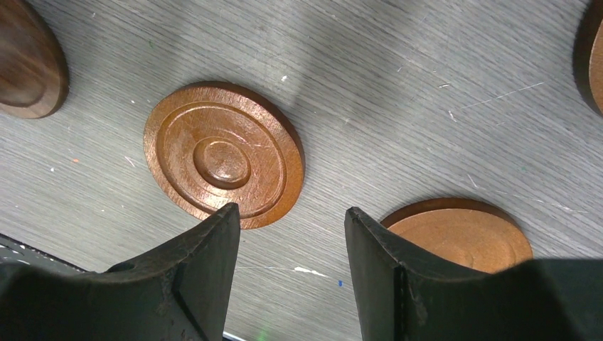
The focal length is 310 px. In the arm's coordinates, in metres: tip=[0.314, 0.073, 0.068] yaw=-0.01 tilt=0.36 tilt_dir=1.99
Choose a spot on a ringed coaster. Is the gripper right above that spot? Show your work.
Ringed coaster: at (225, 150)
Spot straight below the gripper: (305, 161)
Error right in the picture: about -0.053 m
Error up in the picture: about 0.001 m
Picture right, in the arm's axes = (cos(yaw), sin(yaw)) = (cos(-0.01), sin(-0.01)) = (1.000, -0.010)
Picture up, in the arm's axes = (-sin(yaw), cos(yaw)) = (0.010, 1.000)
Move = error right * picture right + error up * picture up = -0.053 * (1.000, -0.010) + 0.001 * (0.010, 1.000) = (-0.053, 0.002) m
Target = tip + move = (0.314, 0.073) + (-0.053, 0.002) = (0.261, 0.075) m
Length of the move = sqrt((-0.053)^2 + 0.002^2) = 0.053 m
Lined up (within 0.02 m)? 0.053 >= 0.02, so no
